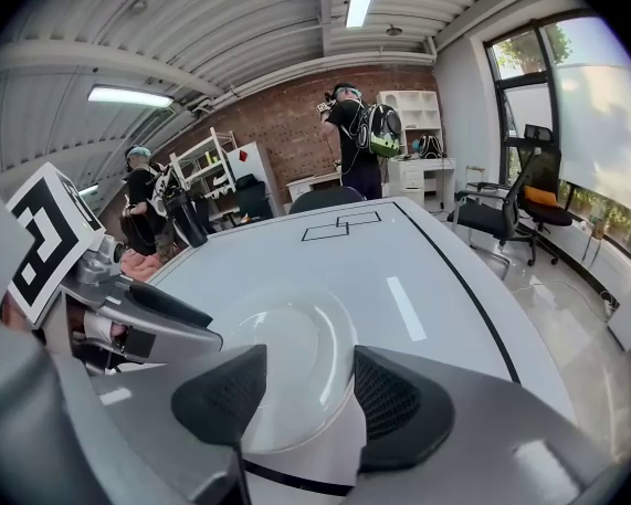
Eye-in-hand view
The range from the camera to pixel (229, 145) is 9 feet.
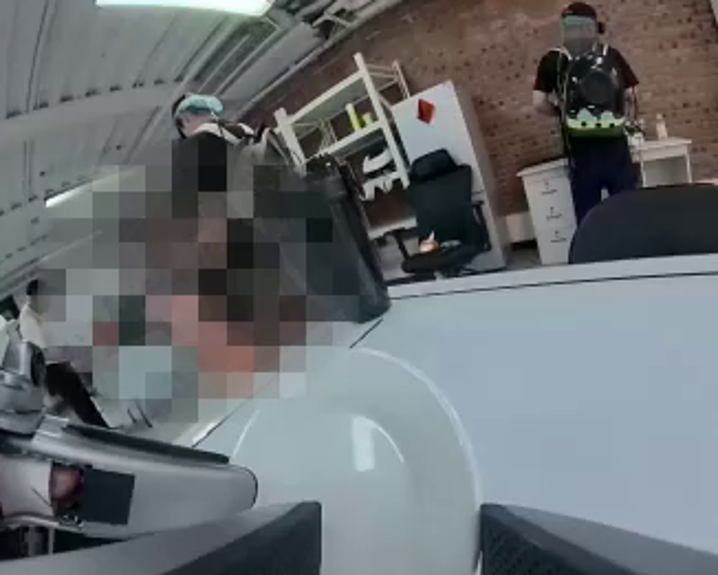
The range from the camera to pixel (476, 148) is 8 feet.
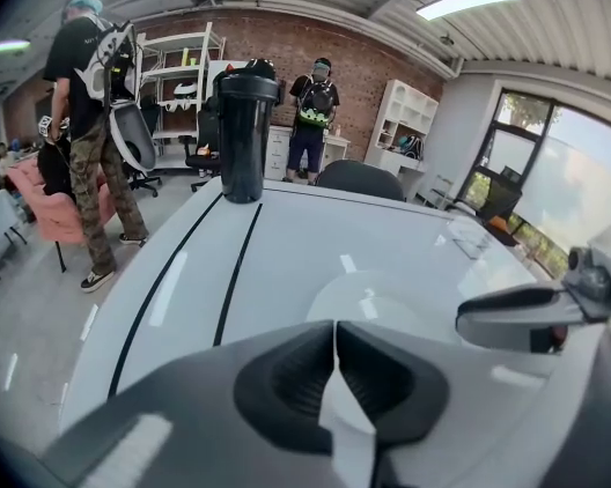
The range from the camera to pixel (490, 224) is 4 feet.
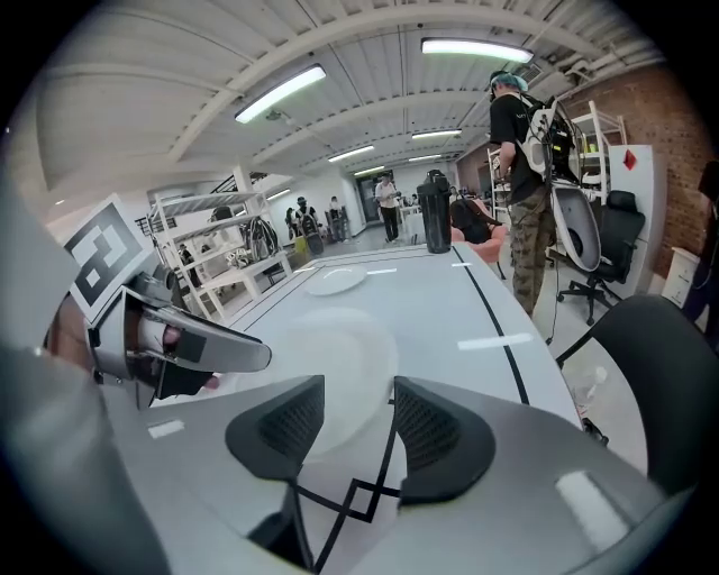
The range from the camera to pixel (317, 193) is 17 feet.
